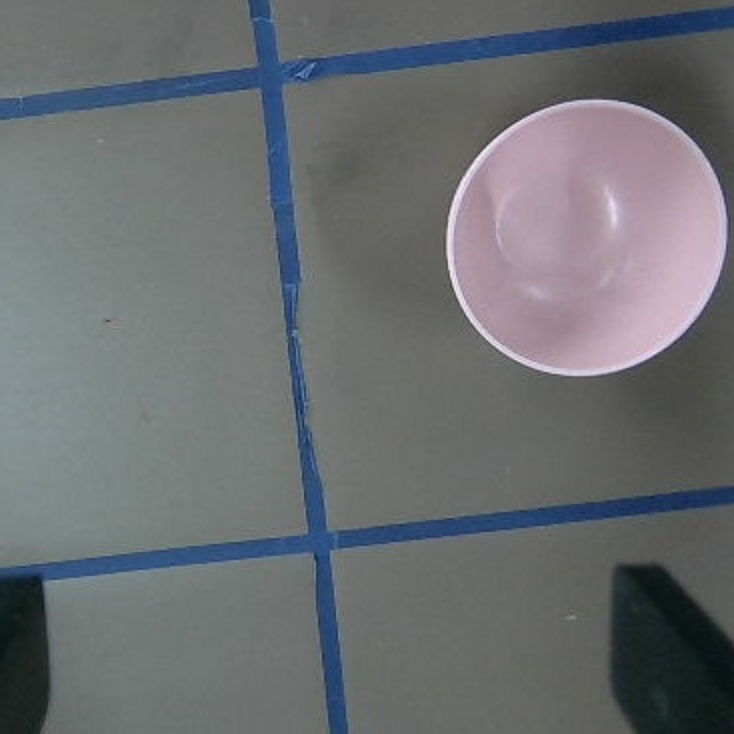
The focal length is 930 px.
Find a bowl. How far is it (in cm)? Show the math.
Location: (585, 235)
Opposite edges: (587, 101), (587, 375)
Apparent size = 375 - 101 = 274 px
True size ≈ 11.9 cm
Depth = focal length · true size / apparent size = 930 · 11.9 / 274 = 40.4 cm
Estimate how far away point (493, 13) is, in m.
0.432
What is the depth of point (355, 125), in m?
0.441
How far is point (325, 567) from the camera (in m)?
0.479
